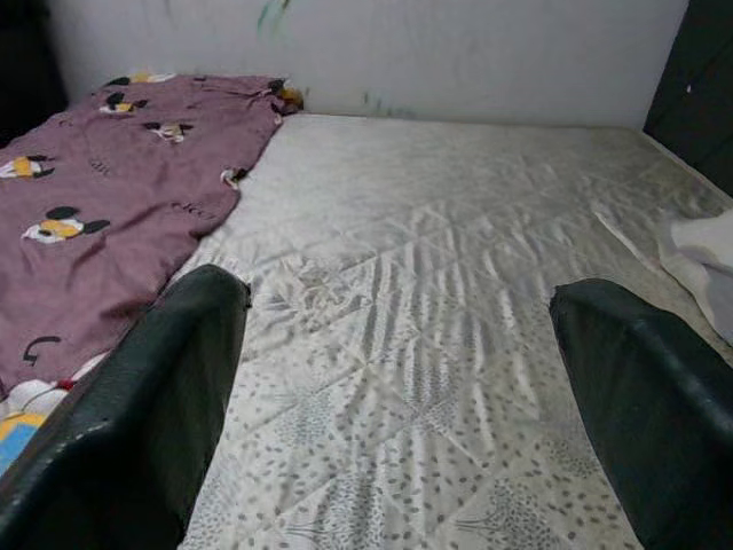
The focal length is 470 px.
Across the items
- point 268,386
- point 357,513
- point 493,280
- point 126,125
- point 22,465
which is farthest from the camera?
point 126,125

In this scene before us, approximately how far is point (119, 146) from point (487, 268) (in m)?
0.919

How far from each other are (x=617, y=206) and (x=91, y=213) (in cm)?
108.0

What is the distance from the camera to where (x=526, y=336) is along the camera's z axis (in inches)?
26.29

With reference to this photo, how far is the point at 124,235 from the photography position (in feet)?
2.662

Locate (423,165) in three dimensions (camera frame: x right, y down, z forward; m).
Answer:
(0.142, -0.265, 1.169)

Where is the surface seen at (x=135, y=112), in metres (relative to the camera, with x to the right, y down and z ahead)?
(-0.638, -0.439, 1.289)

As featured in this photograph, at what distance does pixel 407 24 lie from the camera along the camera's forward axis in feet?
4.411

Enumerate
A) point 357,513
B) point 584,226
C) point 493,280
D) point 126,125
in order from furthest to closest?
1. point 126,125
2. point 584,226
3. point 493,280
4. point 357,513

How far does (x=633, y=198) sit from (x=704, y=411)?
115.6 centimetres

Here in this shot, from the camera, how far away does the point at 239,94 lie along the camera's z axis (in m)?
1.403

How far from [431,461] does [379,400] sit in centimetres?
9.6

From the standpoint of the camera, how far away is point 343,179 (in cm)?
107.9

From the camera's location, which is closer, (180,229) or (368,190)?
(180,229)

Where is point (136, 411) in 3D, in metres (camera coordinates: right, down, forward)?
(-0.028, 0.017, 0.056)

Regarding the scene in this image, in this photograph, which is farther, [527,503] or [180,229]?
[180,229]

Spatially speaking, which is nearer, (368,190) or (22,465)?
(22,465)

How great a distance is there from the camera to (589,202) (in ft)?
3.386

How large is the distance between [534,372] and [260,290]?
16.44 inches

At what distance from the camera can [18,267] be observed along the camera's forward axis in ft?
2.402

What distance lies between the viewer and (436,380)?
0.591m

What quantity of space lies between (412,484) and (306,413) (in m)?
0.146

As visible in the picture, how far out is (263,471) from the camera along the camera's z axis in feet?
1.584
